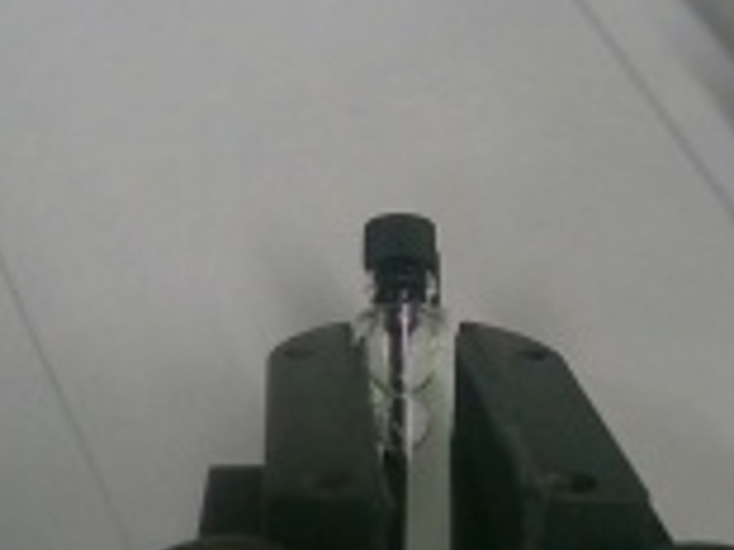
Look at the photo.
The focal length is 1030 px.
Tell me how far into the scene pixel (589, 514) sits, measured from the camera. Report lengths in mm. Approx. 74 mm.
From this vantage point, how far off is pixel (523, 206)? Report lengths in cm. Approx. 14.5 cm.
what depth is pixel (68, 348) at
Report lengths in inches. Approx. 5.4 in.
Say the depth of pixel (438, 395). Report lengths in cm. Approx. 9.6 cm.
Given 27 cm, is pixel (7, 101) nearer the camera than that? Yes.
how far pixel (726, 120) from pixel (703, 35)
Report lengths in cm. Approx. 1.4 cm.
